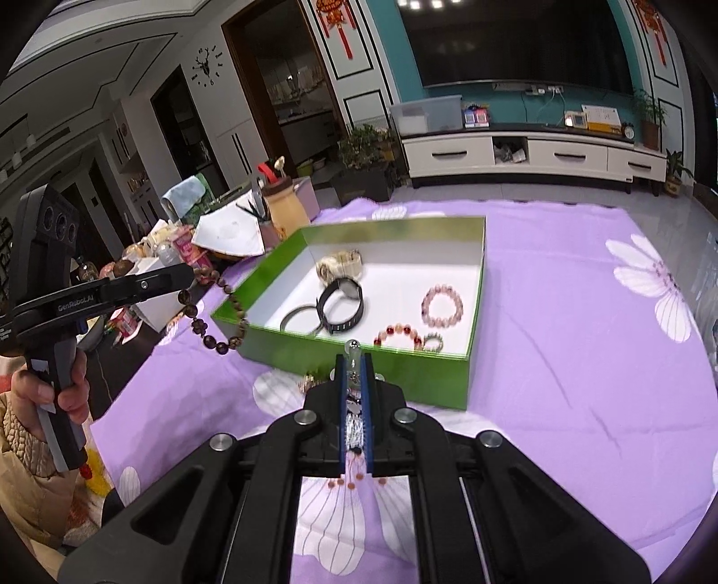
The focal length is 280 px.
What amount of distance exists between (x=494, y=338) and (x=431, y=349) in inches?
2.59

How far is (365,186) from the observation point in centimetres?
180.0

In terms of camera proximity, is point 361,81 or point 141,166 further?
point 141,166

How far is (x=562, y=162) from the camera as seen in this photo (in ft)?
4.10

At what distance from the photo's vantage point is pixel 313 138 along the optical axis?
10.510 feet

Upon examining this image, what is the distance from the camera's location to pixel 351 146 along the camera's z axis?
1.88 metres

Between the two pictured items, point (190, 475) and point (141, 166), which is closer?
point (190, 475)

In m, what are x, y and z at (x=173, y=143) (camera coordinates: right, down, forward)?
(-2.572, -2.110, 2.859)

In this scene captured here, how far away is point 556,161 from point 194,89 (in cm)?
350.3

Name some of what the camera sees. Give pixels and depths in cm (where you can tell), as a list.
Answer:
- green box (475, 287)
- brown bead bracelet (215, 314)
- bench (560, 359): 20.0 cm

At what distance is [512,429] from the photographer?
173 millimetres

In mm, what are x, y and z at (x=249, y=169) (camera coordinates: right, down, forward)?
(-1146, -1333, 2644)

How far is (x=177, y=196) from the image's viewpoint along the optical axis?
580mm

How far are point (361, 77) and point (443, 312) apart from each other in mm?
2138

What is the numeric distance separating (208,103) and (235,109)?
42.9cm

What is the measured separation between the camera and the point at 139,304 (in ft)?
1.35

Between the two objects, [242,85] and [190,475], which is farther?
[242,85]

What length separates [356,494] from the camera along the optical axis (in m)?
0.17
